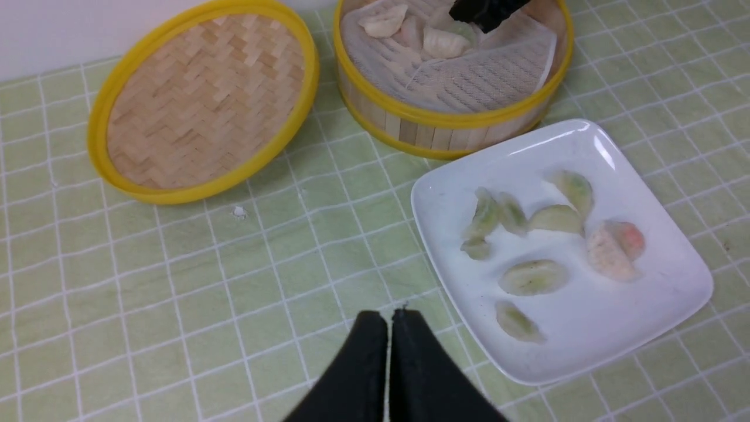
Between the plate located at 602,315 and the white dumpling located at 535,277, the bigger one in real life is the plate.
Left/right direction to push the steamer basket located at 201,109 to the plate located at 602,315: right.
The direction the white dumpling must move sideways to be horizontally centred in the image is left.
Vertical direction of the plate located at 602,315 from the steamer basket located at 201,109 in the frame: down
